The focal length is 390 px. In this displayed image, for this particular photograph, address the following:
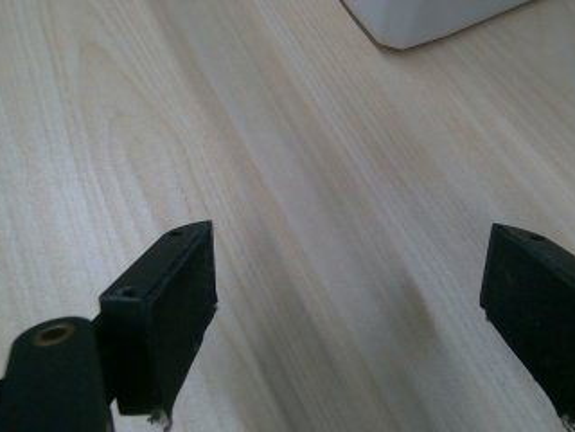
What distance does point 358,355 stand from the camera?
0.120m

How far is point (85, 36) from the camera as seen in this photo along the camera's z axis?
0.533 feet

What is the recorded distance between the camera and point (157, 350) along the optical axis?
0.220ft

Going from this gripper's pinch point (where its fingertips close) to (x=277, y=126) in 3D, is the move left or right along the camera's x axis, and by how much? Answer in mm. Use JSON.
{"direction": "left", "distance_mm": 19}

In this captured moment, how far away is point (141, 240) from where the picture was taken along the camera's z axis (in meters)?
0.134

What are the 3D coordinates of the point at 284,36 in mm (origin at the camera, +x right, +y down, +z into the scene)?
(-1, -73, 160)

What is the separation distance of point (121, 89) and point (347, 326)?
0.122 metres

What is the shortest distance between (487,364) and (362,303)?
43mm

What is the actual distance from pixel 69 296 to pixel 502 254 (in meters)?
0.127

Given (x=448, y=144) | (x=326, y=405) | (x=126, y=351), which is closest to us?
(x=126, y=351)

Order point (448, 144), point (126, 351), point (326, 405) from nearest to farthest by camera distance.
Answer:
1. point (126, 351)
2. point (326, 405)
3. point (448, 144)

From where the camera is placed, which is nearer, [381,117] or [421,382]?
[421,382]

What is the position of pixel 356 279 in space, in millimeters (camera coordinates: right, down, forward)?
(23, 21, 128)

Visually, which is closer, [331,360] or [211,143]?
[331,360]

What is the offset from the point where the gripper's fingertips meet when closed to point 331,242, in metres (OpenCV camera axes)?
(0.000, 0.002, 0.020)

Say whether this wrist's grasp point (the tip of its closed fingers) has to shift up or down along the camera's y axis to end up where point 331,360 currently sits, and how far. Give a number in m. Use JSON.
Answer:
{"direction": "down", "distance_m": 0.038}

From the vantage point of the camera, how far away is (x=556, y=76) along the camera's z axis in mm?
150

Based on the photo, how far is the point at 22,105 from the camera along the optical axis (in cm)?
15.3

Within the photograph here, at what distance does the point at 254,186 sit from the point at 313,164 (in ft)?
0.075

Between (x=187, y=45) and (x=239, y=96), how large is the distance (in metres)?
0.033

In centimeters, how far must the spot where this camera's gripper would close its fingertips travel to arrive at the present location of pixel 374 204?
3.1

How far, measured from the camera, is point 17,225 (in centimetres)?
13.8

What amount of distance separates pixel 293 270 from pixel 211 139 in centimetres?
5.8

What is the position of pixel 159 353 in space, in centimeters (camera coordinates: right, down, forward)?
(-2.2, 2.3, 6.8)

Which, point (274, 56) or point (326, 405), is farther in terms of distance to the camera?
point (274, 56)

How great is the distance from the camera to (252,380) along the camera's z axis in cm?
11.9

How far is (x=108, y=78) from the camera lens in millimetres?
156
